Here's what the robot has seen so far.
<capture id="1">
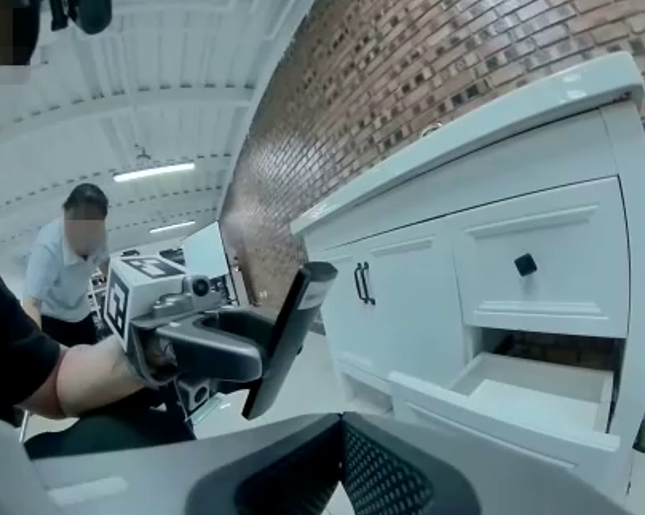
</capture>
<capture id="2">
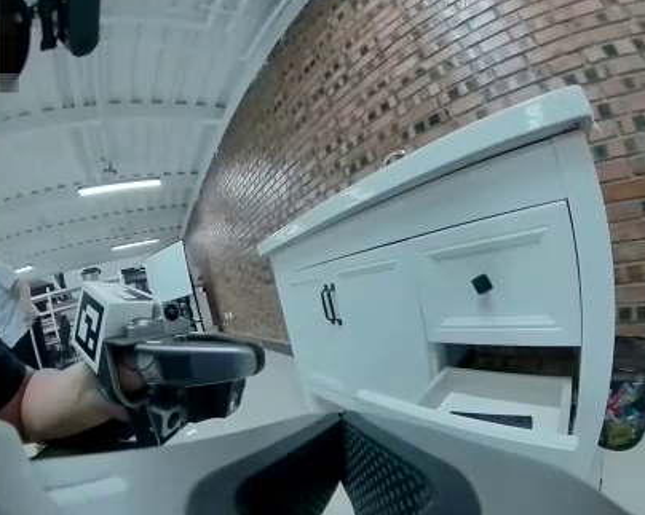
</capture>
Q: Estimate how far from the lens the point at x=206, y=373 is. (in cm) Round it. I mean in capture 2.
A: Approximately 15cm.
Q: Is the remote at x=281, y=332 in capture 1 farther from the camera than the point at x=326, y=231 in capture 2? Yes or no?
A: No.
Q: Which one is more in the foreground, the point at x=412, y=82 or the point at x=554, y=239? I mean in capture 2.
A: The point at x=554, y=239.
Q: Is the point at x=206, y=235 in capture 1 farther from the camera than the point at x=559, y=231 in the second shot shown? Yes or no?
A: Yes.
